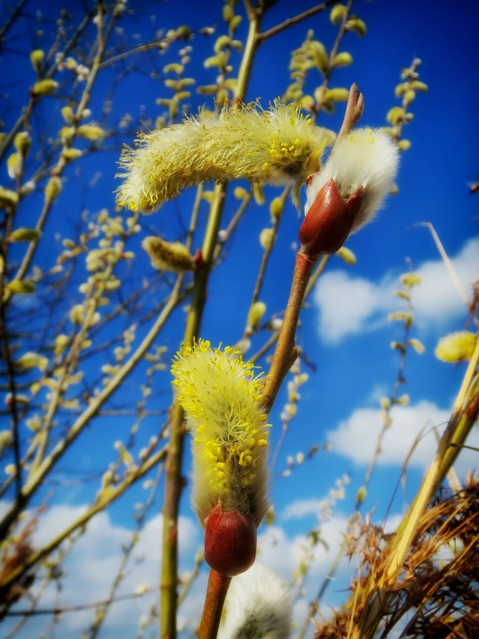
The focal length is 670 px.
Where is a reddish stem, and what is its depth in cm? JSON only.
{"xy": [288, 329], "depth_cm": 9.2}
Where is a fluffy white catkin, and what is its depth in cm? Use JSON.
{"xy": [359, 171], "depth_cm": 9.6}
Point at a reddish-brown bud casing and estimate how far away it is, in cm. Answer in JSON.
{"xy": [329, 221], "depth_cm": 9.3}
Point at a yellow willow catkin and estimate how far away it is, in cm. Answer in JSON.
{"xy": [220, 152], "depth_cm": 10.5}
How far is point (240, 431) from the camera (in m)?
0.092
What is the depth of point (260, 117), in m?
0.106
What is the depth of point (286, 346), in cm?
9.3
